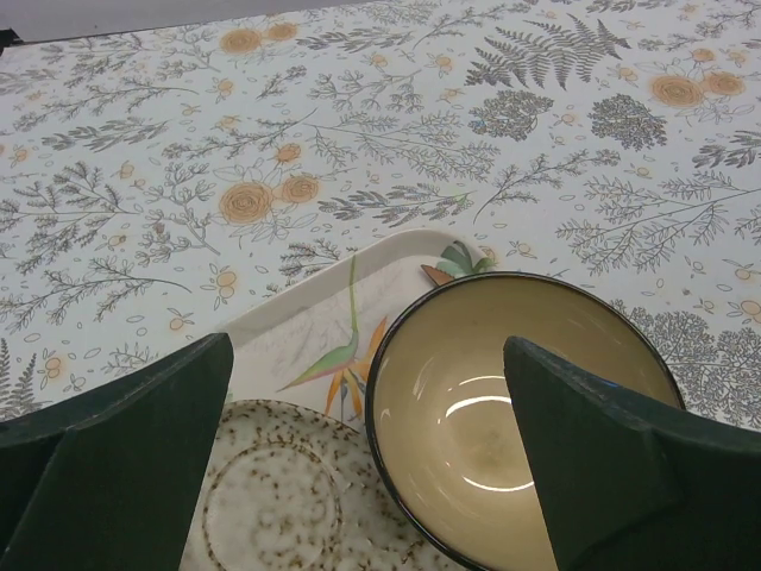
Say someone nudges the floral cloth near (192, 167) straight away from the middle of the picture. Would it slide left or right?
left

To centre the floral cloth near (192, 167) in the photo, should the camera be panned left or right?
left

